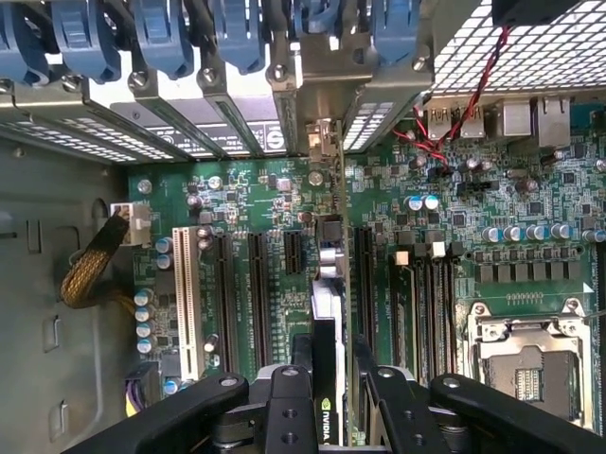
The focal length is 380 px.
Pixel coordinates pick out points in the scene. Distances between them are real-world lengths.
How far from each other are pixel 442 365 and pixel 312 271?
0.312ft

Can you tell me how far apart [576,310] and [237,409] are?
0.216 meters

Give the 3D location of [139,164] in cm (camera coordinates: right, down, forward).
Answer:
(-9.4, -3.9, 21.5)

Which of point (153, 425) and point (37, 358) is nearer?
point (153, 425)

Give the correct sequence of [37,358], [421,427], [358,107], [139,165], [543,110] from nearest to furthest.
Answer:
1. [421,427]
2. [358,107]
3. [37,358]
4. [543,110]
5. [139,165]

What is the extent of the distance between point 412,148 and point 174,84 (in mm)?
146

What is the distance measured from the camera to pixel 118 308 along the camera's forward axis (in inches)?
8.34

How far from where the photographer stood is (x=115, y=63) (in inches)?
3.98

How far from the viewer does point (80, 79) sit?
4.20 inches

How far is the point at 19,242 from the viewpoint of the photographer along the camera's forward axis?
14.4 centimetres

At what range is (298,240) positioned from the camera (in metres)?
0.211

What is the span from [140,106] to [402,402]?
0.384ft

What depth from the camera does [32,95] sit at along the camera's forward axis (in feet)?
0.350

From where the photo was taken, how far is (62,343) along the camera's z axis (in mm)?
166

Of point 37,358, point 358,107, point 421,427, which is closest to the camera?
point 421,427

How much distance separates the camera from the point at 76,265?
151 millimetres

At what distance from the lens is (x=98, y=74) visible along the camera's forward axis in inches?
3.95

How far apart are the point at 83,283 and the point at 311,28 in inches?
5.08

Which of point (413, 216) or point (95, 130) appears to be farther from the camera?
point (413, 216)

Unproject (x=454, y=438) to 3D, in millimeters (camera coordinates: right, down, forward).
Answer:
(39, 53, 95)

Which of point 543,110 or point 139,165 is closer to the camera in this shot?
point 543,110

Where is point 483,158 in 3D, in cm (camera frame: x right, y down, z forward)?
(10.4, -4.2, 21.6)

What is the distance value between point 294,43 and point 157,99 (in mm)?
44
